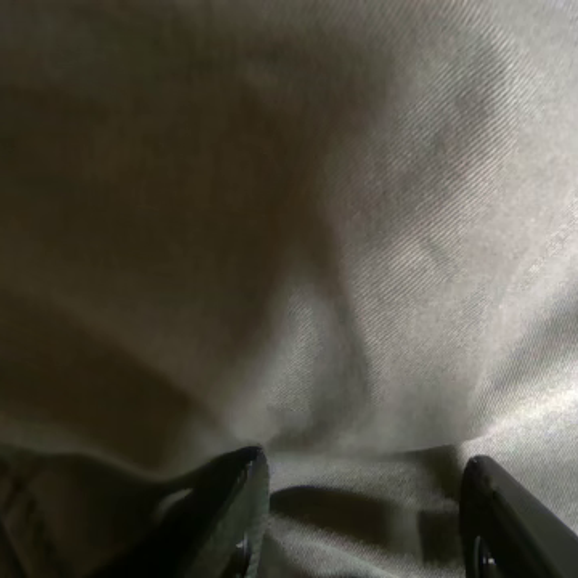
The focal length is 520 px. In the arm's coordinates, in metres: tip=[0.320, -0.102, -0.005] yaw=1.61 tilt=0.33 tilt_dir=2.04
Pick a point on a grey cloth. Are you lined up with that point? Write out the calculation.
Grey cloth: pixel (387, 238)
Spot straight below the gripper: (352, 454)
Gap right in the picture ≈ 0.006 m
Gap up in the picture ≈ 0.043 m
Picture right, in the arm's axes = (cos(yaw), sin(yaw)) = (cos(1.61), sin(1.61)) = (-0.039, 0.999)
Picture up, in the arm's axes = (-sin(yaw), cos(yaw)) = (-0.999, -0.039)
Move = gap right × picture right + gap up × picture up = 0.006 × (-0.039, 0.999) + 0.043 × (-0.999, -0.039) = (-0.043, 0.004) m
Target = tip + move = (0.320, -0.102) + (-0.043, 0.004) = (0.277, -0.098) m
Length of the move = √((-0.043)² + 0.004²) = 0.043 m
Lined up (within 0.02 m)? 0.043 ≥ 0.02, so no
